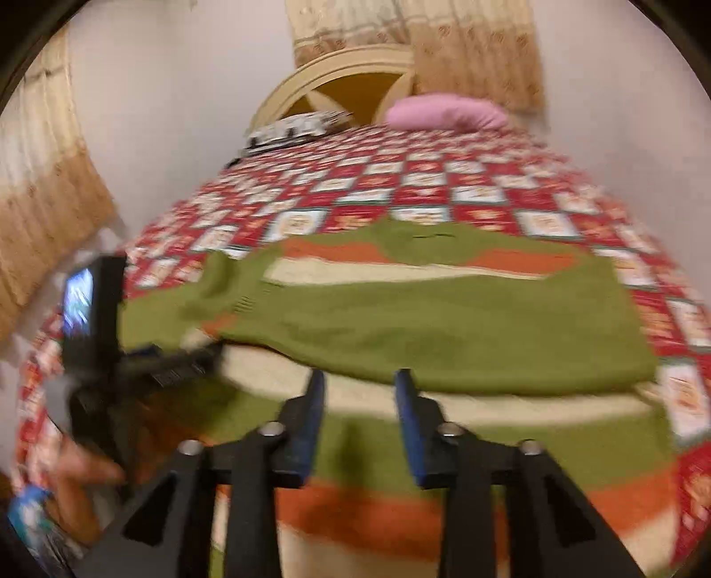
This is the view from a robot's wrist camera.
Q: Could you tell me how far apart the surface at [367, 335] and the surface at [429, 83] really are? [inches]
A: 65
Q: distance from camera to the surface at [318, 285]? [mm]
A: 266
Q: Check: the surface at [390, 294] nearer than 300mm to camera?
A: Yes.
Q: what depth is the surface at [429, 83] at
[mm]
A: 1133
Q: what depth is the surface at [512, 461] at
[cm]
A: 6
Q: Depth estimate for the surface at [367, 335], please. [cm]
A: 19
